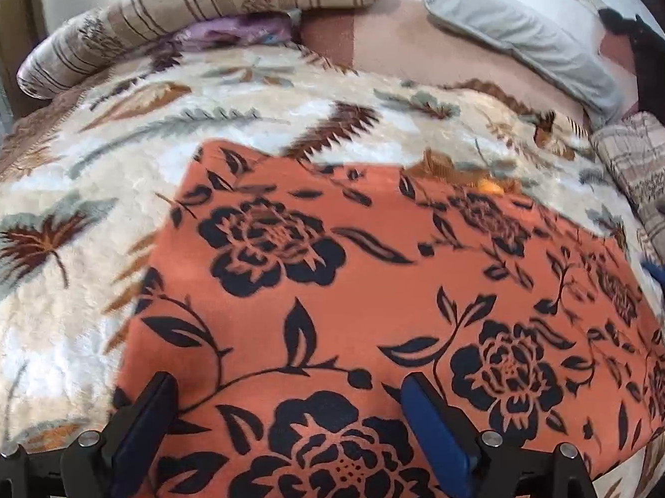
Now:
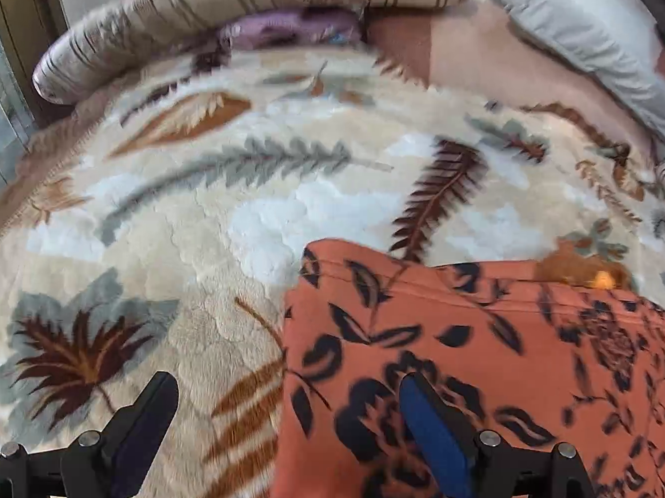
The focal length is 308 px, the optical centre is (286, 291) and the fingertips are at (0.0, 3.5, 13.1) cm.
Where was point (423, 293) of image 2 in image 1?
[282, 171]
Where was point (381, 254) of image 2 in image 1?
[251, 150]
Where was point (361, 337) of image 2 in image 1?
[226, 188]
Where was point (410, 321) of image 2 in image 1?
[268, 183]
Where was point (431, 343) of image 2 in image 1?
[284, 195]
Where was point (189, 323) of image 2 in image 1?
[123, 208]
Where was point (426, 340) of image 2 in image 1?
[279, 193]
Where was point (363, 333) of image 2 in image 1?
[228, 186]
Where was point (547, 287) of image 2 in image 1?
[412, 179]
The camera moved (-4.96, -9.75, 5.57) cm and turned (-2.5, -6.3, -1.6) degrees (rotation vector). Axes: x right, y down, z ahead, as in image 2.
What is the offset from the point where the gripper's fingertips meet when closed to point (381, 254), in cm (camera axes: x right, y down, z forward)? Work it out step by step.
Match in image 1: (251, 150)
Lens distortion: too large to triangulate
Estimated depth ≈ 15.2 cm
Right of the camera ≈ 4.9 cm
Down from the camera ≈ -1.9 cm
Offset = (right, down, depth) − fingertips = (4.9, -1.9, 15.2) − (0.0, 3.5, 13.1) = (4.9, -5.4, 2.1) cm
If I closed now, would that point be between the fingertips? no
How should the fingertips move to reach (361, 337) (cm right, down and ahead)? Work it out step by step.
Match in image 1: (226, 188)
Lens distortion: small
Without the rotation = (226, 188) rotated by (2.5, 6.3, 1.6) degrees = (263, 173)
Disparity in y = 173 − 337 = -164 px
Pixels from centre = 173 − 291 = -118 px
Depth = (focal length × move down − pixels from centre × move ahead) / disparity = (308 × (-9.75) − (-118) × 5.57) / (-164) = (-3003 − (-657.26)) / (-164) = -2345.74 / (-164) = 14.3 cm
Right of the camera = (x − centre x) × depth / focal length = (361 − 286) × 14.3 / 308 = 3.5 cm
Down from the camera = (y − centre y) × depth / focal length = (337 − 291) × 14.3 / 308 = 2.1 cm
Offset = (right, down, depth) − fingertips = (3.5, 2.1, 14.3) − (0.0, 3.5, 13.1) = (3.5, -1.4, 1.2) cm
If I closed now, would that point be between the fingertips? maybe
